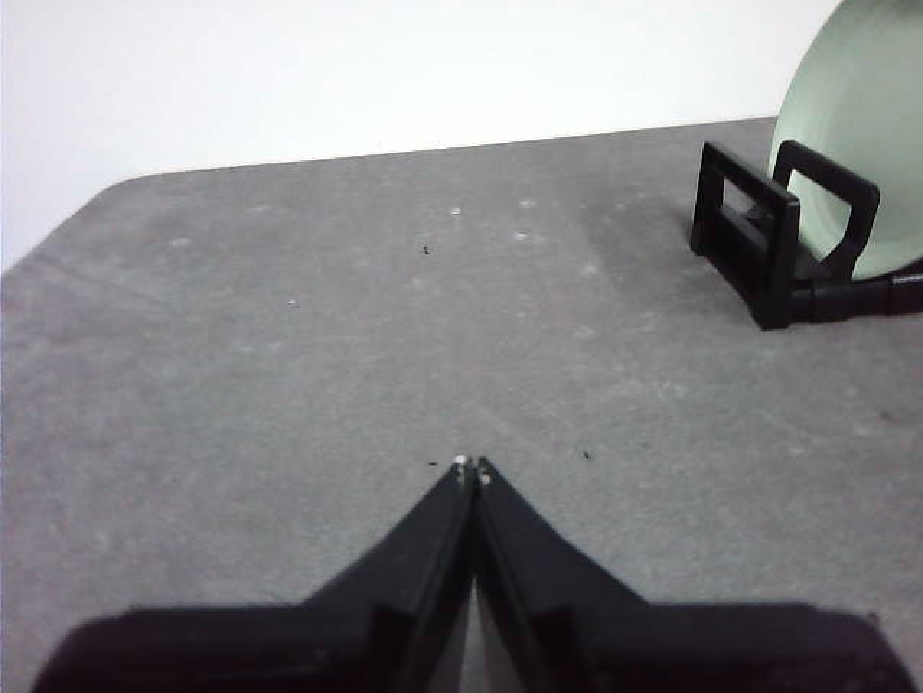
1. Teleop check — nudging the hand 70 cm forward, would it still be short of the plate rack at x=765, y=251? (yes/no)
No
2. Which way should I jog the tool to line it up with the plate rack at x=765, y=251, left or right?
right
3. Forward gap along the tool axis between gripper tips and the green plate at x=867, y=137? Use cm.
33.6
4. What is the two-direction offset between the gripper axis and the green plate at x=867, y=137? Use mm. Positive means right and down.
+258, -50
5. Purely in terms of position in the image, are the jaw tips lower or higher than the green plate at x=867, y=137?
Lower
